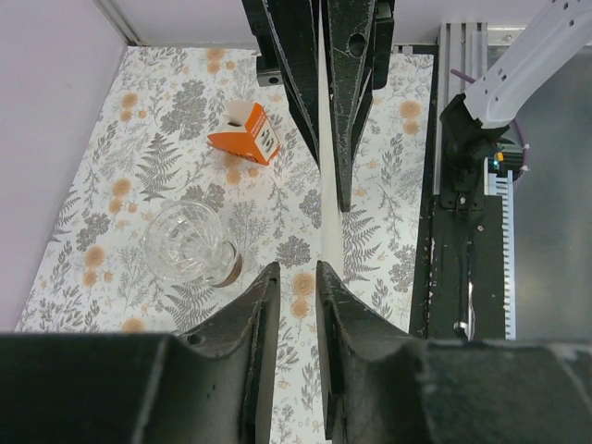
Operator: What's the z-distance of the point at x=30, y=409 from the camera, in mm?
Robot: 30 mm
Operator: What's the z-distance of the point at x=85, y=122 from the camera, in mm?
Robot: 786 mm
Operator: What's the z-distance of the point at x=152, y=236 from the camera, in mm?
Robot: 448 mm
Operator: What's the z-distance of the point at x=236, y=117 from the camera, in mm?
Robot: 638 mm
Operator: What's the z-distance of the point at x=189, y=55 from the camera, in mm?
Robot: 825 mm
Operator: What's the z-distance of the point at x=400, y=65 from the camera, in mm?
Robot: 728 mm
